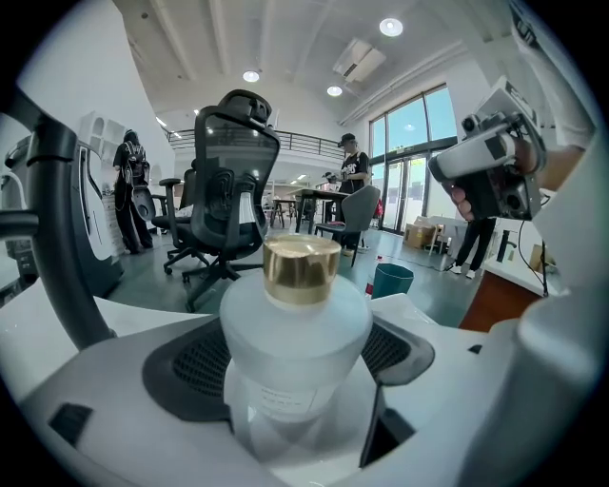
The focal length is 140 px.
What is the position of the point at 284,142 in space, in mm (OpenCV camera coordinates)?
(-655, -3951, 4859)

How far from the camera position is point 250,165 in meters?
0.690

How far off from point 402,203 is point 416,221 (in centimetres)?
114.3

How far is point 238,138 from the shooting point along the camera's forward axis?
548 millimetres

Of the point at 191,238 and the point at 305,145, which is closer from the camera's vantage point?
the point at 191,238

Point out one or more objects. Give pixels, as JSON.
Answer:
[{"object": "bottle", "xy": [295, 327]}]

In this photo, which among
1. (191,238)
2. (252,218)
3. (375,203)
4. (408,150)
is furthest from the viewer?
(408,150)

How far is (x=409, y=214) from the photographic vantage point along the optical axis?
3562mm

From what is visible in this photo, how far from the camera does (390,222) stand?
4.207m

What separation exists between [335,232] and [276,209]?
3.037 metres

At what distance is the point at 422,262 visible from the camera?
170.8 cm

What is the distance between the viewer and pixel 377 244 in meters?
2.575

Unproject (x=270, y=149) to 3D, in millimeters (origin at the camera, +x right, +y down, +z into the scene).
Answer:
(-179, -541, 727)

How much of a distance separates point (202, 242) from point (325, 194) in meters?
1.230

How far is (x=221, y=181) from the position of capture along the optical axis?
60.5cm

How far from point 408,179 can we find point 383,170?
111.6 centimetres

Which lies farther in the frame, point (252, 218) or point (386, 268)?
point (386, 268)

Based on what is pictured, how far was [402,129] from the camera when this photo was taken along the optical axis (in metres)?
3.274
